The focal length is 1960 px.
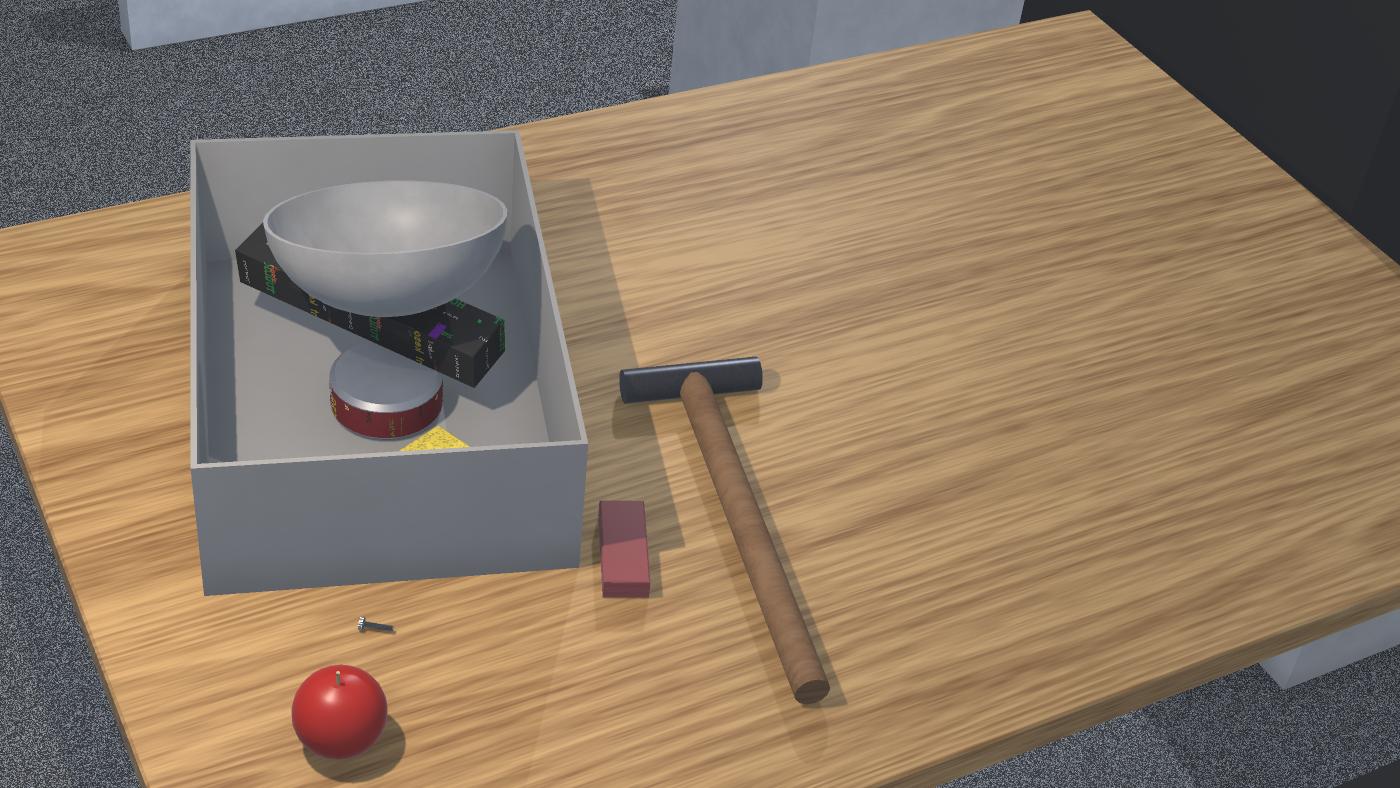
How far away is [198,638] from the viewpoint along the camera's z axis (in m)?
1.314

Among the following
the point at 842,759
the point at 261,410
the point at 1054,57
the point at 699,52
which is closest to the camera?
the point at 842,759

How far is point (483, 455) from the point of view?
130.7cm

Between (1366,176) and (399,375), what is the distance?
95.2 centimetres

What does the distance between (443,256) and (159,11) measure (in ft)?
6.504

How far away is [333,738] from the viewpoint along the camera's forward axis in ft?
3.988

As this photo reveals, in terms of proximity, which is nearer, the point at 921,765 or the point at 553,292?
the point at 921,765

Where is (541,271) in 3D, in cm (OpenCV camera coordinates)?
(-12.0, -9.2, 147.6)

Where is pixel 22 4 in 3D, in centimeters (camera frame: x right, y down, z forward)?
(-112.7, -64.8, 325.6)

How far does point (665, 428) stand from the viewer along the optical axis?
151.7cm

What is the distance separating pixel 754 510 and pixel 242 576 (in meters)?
0.364

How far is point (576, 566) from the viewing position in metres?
1.395

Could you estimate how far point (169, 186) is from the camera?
2.910 metres

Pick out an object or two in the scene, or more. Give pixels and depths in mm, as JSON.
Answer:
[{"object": "can", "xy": [383, 392], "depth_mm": 1462}, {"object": "bolt", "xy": [372, 625], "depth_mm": 1330}]

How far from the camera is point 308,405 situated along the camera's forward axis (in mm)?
1495

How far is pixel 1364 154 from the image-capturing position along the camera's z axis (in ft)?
6.039

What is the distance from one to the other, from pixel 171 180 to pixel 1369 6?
1.802 metres

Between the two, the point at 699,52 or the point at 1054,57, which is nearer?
the point at 1054,57
